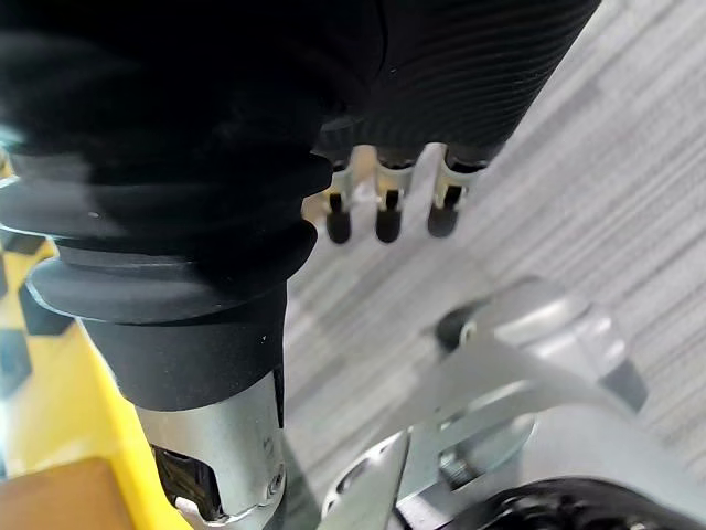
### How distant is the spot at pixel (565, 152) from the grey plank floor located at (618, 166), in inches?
Approximately 2.9 inches

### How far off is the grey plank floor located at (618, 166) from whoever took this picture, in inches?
Approximately 19.1 inches

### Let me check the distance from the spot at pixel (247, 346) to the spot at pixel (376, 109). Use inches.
Approximately 2.5 inches

